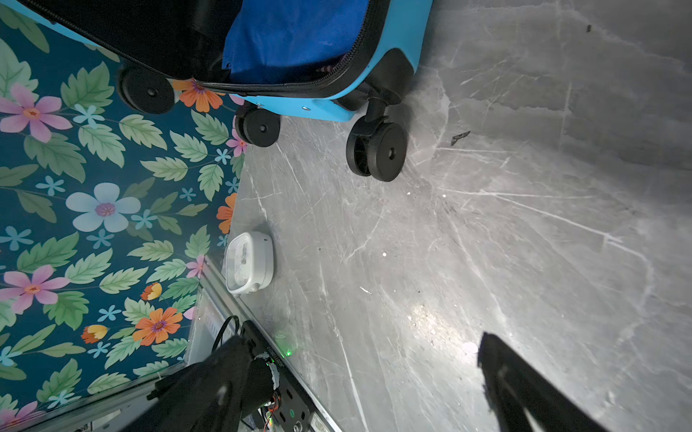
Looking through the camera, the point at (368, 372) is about 0.30 meters away.
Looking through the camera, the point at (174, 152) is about 0.47 meters away.
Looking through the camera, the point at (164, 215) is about 0.50 meters away.
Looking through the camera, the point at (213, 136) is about 0.51 meters away.
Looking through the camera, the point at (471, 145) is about 0.24 meters away.
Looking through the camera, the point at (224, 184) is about 0.56 meters away.
